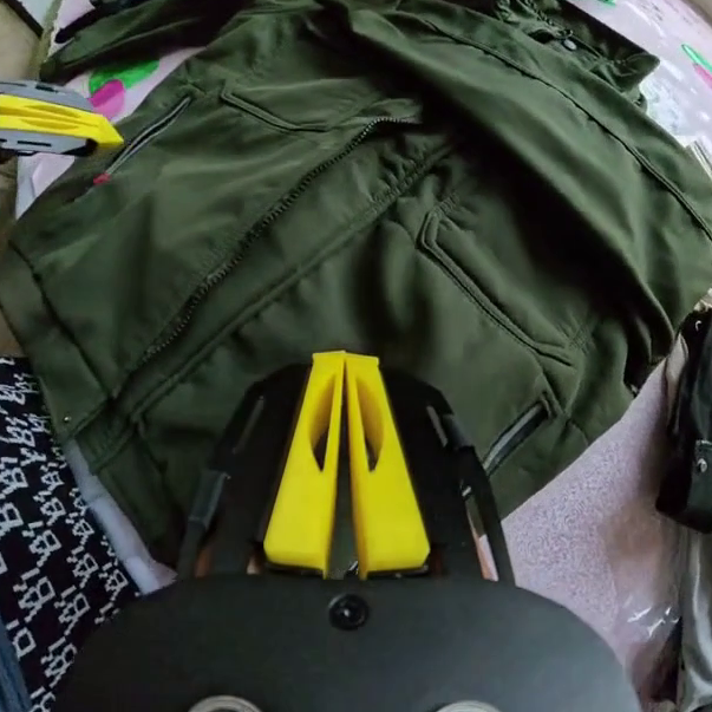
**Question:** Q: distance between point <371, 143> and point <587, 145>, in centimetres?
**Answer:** 23 centimetres

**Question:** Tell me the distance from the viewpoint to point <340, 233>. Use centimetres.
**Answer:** 27 centimetres

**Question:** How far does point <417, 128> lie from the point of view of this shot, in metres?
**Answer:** 0.29 metres

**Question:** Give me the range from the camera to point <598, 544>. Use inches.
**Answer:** 11 inches

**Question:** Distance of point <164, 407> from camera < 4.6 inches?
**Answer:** nope

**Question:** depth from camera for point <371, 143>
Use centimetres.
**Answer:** 29 centimetres

